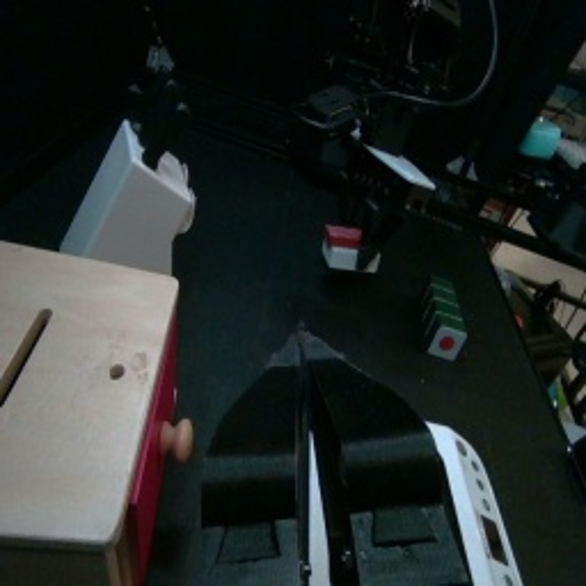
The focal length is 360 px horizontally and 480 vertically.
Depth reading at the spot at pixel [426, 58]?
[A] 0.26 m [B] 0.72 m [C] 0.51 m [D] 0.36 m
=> D
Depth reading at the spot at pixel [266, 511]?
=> 0.06 m
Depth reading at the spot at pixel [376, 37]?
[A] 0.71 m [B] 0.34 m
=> B
